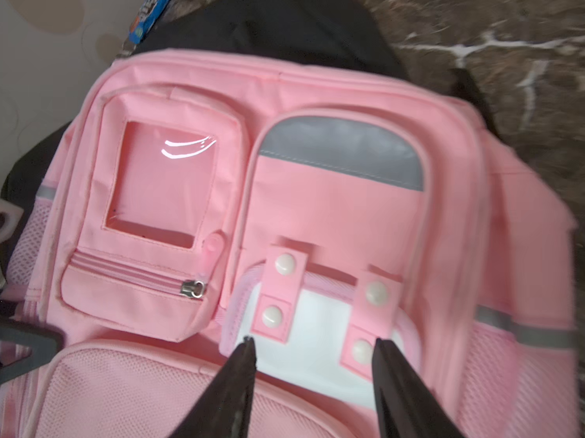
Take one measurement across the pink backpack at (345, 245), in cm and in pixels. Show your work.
Real size ≈ 38.8 cm
Opposite edges: (17, 245), (571, 245)
Size in pixels = 571 - 17 = 554 px
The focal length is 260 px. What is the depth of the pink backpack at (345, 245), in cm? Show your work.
Depth = focal length · real size / size in pixels = 260 · 38.8 / 554 = 18.2 cm
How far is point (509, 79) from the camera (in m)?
0.25
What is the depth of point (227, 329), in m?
0.17
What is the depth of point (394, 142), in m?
0.16
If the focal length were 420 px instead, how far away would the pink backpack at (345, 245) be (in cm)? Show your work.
Depth = focal length · real size / size in pixels = 420 · 38.8 / 554 = 29.4 cm
